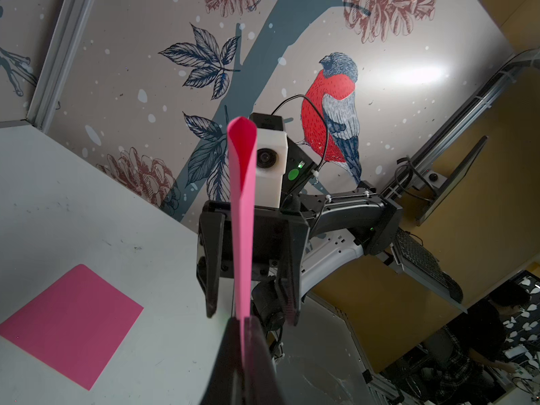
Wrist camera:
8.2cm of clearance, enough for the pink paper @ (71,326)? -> Nope
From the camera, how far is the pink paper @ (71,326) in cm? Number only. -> 35.0
